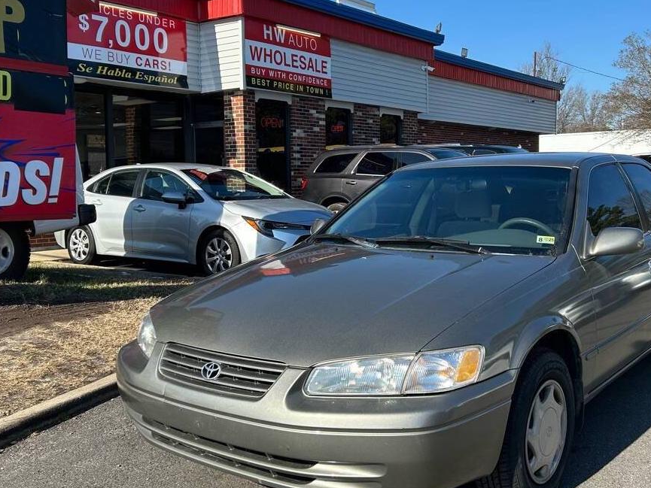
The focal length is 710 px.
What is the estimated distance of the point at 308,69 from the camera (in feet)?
47.2

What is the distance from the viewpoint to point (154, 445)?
10.5 ft

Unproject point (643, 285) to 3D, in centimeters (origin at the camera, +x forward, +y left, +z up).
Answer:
(403, -185, -24)

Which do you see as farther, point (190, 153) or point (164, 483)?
point (190, 153)

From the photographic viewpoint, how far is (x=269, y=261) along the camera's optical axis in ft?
13.0

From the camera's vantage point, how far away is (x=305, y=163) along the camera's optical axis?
48.5ft

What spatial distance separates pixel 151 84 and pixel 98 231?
3766 mm

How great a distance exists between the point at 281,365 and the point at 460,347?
686 mm

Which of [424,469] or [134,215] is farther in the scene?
[134,215]

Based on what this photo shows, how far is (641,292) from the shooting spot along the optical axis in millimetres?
3992

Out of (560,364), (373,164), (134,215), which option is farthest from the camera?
(373,164)

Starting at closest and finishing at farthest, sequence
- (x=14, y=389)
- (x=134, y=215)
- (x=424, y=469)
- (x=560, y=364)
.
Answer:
(x=424, y=469)
(x=560, y=364)
(x=14, y=389)
(x=134, y=215)

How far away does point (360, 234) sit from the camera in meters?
4.15

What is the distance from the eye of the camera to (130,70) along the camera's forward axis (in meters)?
12.1

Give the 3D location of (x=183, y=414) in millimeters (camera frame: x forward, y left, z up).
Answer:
(2938, 571, -687)

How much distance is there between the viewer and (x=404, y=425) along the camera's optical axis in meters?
2.52

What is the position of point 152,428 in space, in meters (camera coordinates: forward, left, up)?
(3.17, 0.75, -0.80)

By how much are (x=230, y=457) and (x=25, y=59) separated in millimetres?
5924

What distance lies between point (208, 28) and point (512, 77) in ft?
43.9

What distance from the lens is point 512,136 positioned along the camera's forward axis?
81.4ft

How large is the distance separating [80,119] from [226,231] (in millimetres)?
5461

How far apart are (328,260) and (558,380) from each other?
4.21ft

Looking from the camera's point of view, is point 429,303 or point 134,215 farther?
point 134,215
